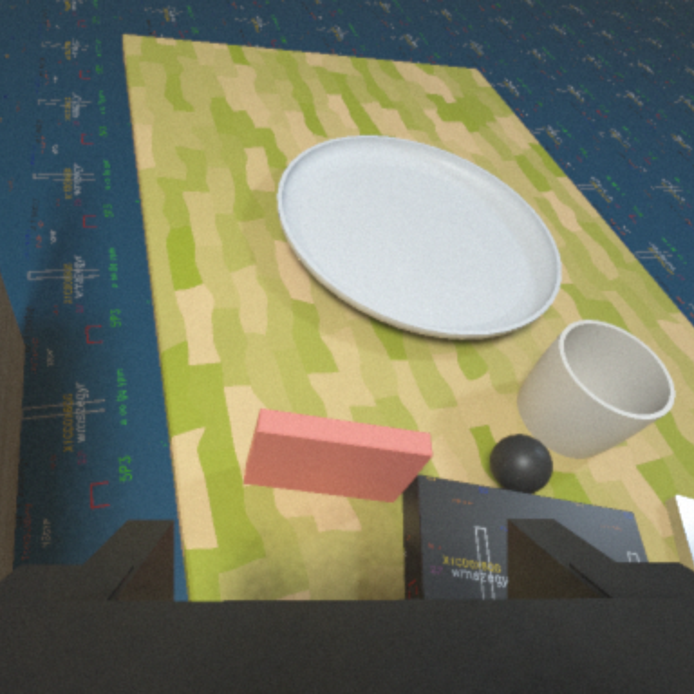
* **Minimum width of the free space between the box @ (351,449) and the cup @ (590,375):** 12.0 cm
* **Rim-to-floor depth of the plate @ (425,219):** 1.9 cm
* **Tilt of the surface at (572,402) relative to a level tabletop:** 89 degrees
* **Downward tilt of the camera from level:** 49 degrees
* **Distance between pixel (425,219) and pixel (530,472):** 28.3 cm
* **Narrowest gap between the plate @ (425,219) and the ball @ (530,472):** 8.7 cm
